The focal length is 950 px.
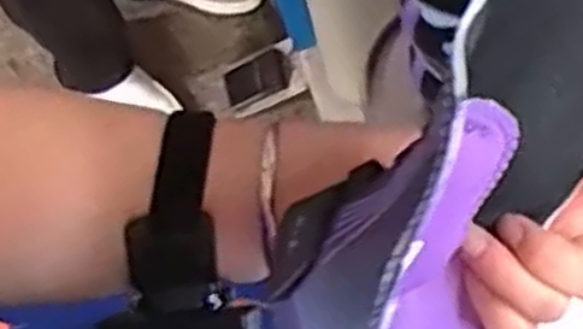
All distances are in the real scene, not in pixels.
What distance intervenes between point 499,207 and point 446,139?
111 mm

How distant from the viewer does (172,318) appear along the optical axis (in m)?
0.437

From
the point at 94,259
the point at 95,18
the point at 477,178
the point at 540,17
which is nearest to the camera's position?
the point at 540,17

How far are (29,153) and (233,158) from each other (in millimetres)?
88

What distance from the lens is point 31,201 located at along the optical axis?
432mm

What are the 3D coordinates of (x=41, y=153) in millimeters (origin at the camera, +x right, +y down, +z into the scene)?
(-107, -5, 425)

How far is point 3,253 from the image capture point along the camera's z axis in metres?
0.437

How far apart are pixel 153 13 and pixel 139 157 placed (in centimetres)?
119.5

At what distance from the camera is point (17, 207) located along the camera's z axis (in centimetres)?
43.1

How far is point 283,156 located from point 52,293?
0.413 ft

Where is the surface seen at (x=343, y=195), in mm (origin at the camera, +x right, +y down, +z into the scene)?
(19, 11, 338)

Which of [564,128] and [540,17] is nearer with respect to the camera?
[540,17]

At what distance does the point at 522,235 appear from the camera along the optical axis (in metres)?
0.371

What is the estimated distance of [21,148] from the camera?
1.384 feet

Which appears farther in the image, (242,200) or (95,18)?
(95,18)

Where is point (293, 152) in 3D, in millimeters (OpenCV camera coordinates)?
(1, -5, 422)

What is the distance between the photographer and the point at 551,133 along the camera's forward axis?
366 mm

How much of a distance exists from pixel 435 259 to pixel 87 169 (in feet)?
0.533

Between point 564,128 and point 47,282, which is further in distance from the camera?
point 47,282

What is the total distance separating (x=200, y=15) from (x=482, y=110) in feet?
4.259

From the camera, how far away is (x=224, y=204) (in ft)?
1.338

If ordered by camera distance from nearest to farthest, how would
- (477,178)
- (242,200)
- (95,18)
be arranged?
(477,178)
(242,200)
(95,18)

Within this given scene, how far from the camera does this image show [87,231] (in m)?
0.443
